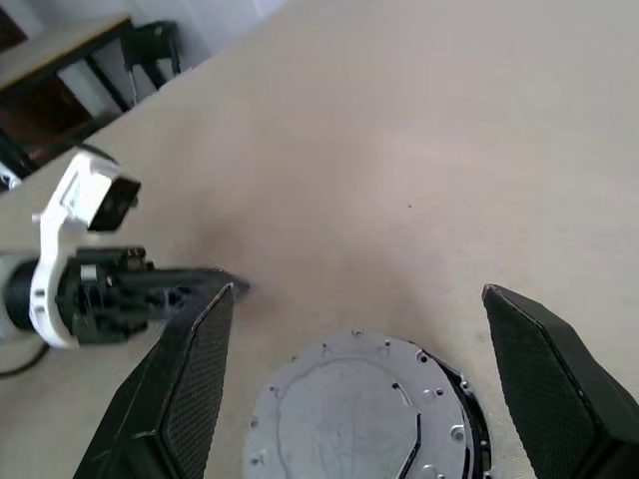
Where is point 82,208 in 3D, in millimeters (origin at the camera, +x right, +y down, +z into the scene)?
(-143, -19, 240)

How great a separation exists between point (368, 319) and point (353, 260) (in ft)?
0.147

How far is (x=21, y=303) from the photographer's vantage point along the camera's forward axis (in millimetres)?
233

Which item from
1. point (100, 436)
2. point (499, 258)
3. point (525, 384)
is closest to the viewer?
point (100, 436)

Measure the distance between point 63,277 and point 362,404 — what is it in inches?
7.62

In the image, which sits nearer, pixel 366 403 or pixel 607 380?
pixel 607 380

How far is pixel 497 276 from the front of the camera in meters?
0.204

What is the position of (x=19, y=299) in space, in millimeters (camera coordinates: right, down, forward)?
(-178, 36, 234)

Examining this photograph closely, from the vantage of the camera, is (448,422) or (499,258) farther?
(499,258)

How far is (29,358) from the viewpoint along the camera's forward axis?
30.8cm

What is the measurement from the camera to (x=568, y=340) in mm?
74

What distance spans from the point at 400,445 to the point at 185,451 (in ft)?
0.283

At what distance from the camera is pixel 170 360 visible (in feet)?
0.231

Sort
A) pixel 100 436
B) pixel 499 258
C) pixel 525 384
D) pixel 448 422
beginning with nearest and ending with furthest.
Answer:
pixel 100 436, pixel 525 384, pixel 448 422, pixel 499 258

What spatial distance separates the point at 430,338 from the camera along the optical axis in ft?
0.629

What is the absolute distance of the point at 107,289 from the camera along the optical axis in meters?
0.229

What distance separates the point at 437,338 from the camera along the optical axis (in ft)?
0.624

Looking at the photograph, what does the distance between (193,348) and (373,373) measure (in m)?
0.092

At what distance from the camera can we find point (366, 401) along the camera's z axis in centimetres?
14.2

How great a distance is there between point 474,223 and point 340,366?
13.2cm

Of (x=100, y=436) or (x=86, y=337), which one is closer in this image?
(x=100, y=436)

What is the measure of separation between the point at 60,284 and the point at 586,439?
0.843 feet

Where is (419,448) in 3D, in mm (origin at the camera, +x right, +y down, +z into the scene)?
(34, 68, 127)
